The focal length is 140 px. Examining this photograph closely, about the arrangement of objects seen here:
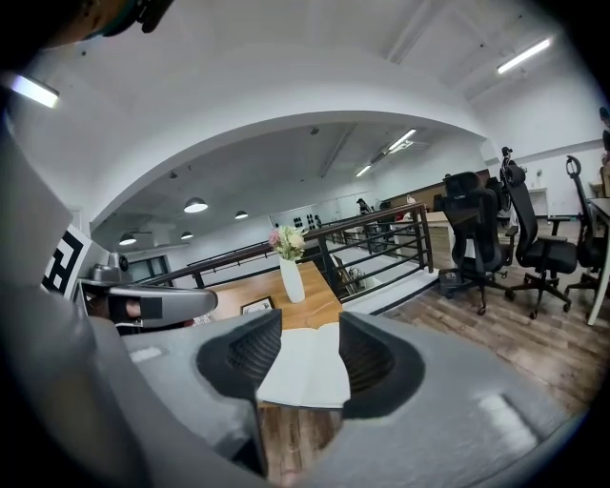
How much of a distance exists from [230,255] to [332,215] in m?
5.182

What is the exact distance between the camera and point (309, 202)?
5786 mm

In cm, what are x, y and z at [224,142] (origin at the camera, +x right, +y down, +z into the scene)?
(-89.1, -104.1, 124.1)

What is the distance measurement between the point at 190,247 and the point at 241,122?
650.0 cm

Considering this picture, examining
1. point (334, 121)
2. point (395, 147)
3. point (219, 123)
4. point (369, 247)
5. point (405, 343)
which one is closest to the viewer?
point (405, 343)

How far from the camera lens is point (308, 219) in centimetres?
593.3

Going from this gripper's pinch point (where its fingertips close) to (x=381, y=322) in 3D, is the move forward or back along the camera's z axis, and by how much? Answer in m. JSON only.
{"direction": "back", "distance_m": 0.027}

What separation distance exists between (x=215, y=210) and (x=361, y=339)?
6.682 m

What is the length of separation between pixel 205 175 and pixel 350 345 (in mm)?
4943

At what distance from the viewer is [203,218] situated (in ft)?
17.523

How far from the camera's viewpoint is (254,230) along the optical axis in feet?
18.874

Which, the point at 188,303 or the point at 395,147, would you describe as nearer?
the point at 188,303

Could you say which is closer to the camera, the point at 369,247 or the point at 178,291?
the point at 178,291

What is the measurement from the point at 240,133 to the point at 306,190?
465.0 cm

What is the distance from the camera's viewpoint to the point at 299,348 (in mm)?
311

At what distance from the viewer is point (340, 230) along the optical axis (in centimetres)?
132.6

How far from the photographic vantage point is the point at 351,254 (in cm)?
341.8

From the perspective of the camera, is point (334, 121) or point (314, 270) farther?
point (334, 121)

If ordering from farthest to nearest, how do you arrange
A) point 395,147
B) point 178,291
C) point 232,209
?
point 232,209 → point 395,147 → point 178,291

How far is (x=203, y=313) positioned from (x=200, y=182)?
5.120 metres

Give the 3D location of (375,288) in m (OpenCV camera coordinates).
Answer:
(0.739, 0.533, 1.466)

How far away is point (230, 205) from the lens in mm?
5430

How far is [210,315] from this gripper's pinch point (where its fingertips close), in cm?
58.2

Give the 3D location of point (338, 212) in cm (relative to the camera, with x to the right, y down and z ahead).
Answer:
(130.5, -118.9, 598.4)

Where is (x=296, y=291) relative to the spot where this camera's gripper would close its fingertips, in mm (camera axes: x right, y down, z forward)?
(-38, 154, 457)

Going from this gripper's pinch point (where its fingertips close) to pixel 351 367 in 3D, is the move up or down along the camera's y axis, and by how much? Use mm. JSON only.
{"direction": "down", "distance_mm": 43}

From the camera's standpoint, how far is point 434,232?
3.346 meters
